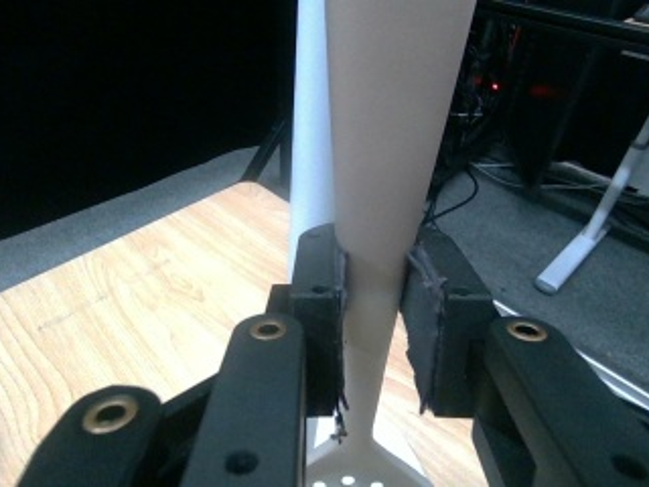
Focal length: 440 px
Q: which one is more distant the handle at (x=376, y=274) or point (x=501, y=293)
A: point (x=501, y=293)
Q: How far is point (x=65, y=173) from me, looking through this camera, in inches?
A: approximately 52.5 inches
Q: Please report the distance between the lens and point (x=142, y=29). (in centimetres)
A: approximately 129.0 centimetres
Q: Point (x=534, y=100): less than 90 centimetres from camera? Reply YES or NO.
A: NO
